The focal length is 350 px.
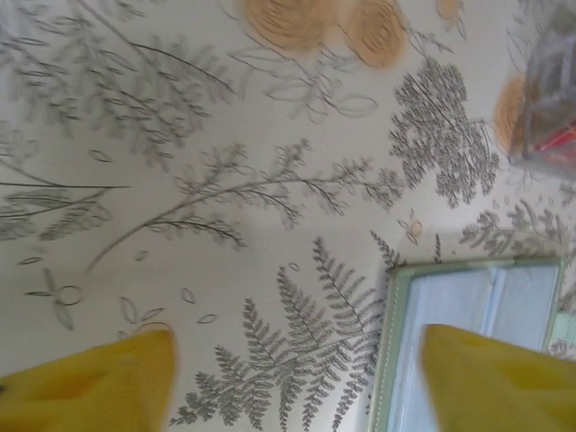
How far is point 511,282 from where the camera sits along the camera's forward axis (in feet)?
0.670

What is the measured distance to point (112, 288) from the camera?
0.372 ft

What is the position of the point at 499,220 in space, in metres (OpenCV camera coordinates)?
(0.121, 0.002, 0.202)

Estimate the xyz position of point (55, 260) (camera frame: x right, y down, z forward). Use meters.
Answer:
(-0.071, 0.013, 0.105)

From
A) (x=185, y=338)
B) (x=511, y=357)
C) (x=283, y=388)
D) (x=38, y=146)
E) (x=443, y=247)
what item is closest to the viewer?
(x=511, y=357)

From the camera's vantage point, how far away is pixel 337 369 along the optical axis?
0.165 meters

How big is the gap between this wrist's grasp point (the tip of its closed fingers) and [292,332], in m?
0.057

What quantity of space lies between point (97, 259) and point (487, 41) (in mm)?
197

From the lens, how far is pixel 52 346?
0.108m

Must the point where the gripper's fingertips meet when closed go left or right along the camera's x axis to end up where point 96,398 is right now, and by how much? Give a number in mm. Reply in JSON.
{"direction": "left", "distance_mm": 36}

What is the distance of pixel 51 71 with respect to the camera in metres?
0.096

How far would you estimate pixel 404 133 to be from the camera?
0.158m

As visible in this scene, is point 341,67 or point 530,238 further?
point 530,238

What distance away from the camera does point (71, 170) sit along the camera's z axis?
0.336 feet

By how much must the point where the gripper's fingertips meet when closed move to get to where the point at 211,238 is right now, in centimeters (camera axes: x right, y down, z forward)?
(-3.0, -2.6, 3.2)

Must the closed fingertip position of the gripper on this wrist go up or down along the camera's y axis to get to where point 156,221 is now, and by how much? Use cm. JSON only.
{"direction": "up", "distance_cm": 3.3}

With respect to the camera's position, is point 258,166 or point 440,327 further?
point 258,166

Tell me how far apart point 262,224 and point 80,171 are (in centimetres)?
6.2

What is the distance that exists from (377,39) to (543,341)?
0.228 meters

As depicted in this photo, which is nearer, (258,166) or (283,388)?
(258,166)

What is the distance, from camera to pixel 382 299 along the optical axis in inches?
6.68

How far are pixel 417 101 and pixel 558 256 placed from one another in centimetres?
16.8

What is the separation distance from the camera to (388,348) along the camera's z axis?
17.8 cm

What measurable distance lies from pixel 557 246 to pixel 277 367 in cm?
21.3

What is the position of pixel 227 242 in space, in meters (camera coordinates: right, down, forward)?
(-0.023, 0.010, 0.129)

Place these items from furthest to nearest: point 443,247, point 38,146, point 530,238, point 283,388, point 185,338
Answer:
point 530,238
point 443,247
point 283,388
point 185,338
point 38,146
